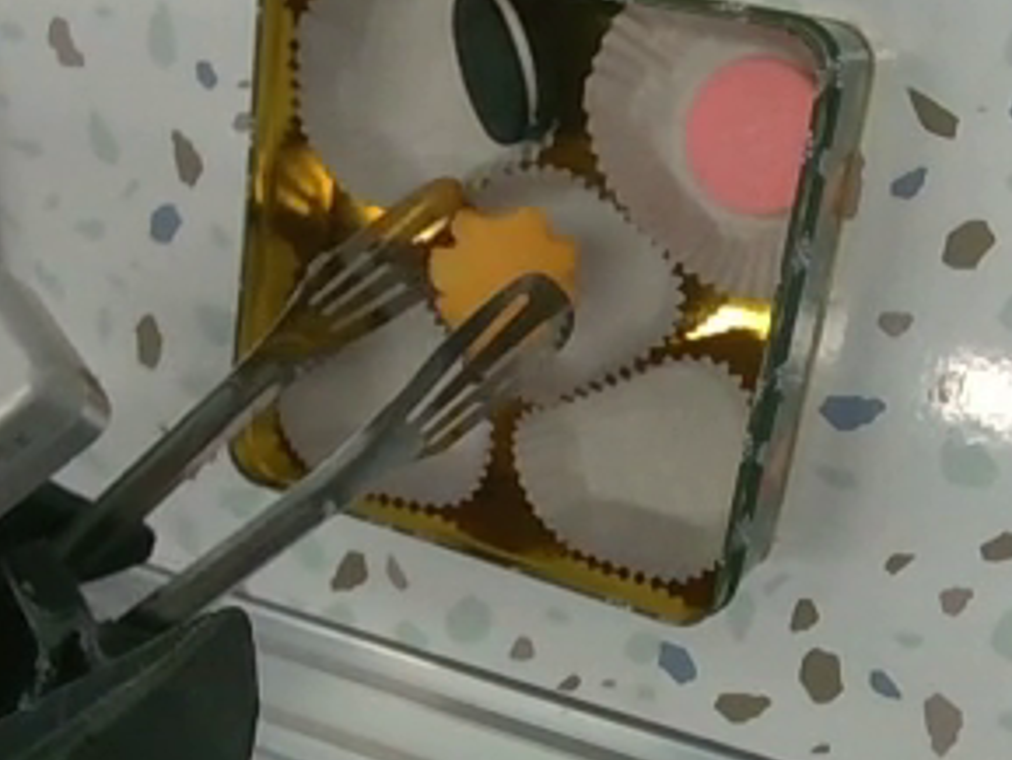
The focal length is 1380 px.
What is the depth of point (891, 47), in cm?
38.6
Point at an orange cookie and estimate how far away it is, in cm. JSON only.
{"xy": [502, 257], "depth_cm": 42.0}
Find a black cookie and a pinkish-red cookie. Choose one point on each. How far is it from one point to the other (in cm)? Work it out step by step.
Black cookie: at (495, 54), depth ≈ 39.3 cm
Pinkish-red cookie: at (747, 127), depth ≈ 39.5 cm
Gap in the image plane ≈ 7.5 cm
Depth gap = 39.5 − 39.3 = 0.2 cm
Distance = √(gap in the image plane² + depth gap²) = √(7.5² + 0.2²) = 7.5 cm
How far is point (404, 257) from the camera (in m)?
0.424
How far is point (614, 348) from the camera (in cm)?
40.7
